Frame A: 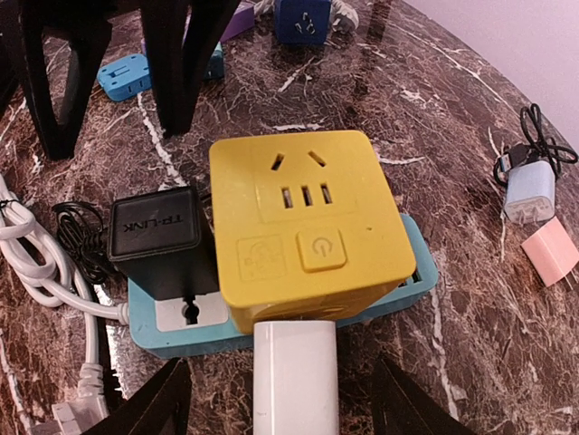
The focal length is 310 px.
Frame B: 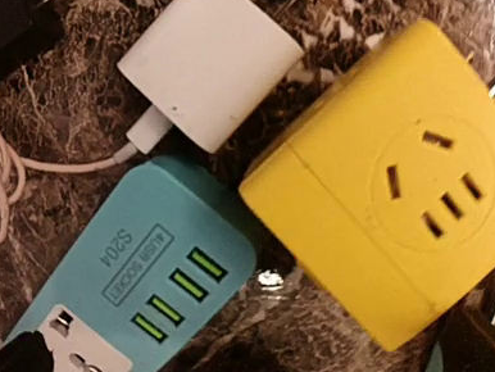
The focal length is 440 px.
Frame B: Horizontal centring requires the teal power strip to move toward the right.
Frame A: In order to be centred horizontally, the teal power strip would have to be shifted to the right.
